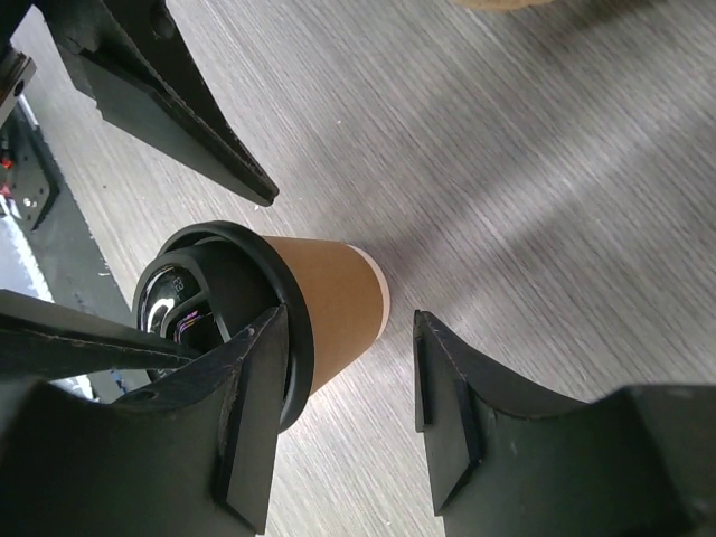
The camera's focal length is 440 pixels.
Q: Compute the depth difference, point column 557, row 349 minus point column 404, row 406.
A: -45 millimetres.
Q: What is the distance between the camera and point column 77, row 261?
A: 399 millimetres.
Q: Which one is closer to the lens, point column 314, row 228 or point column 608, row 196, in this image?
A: Point column 608, row 196.
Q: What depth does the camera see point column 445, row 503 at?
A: 97 millimetres.
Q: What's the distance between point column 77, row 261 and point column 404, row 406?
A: 337 millimetres.
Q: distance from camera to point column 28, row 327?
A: 103 millimetres.
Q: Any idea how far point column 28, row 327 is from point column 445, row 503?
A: 106 millimetres.
